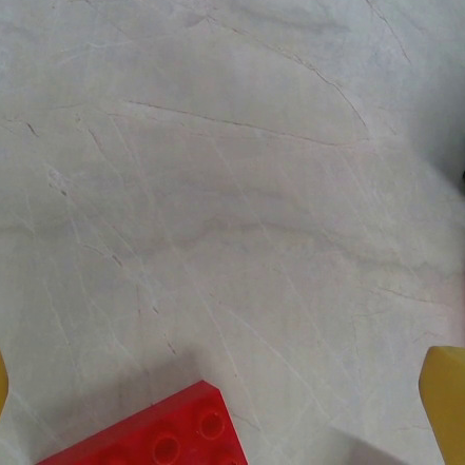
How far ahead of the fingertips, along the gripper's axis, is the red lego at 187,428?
I'd say 2.1 cm.

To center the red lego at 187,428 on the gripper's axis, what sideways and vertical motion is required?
It's 0.8 cm left and 4.8 cm down in the gripper's frame.

